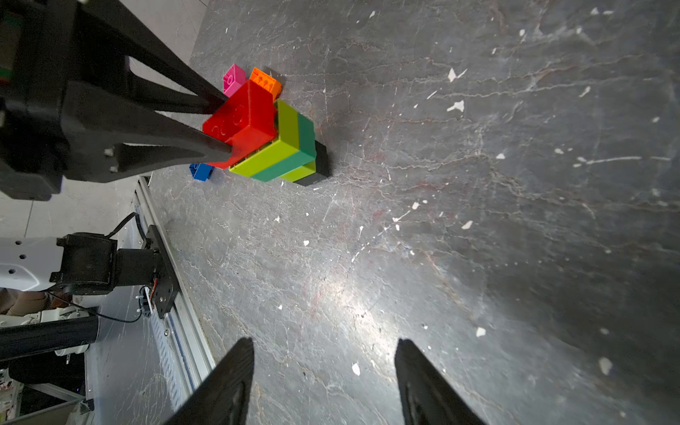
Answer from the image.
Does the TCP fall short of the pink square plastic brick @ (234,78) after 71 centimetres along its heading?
No.
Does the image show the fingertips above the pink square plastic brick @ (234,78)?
No.
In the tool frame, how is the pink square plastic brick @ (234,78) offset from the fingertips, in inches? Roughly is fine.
5 left; 4 up; 13 forward
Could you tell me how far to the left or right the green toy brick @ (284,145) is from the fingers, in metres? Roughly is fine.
0.03 left
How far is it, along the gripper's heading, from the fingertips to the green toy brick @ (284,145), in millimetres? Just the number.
108
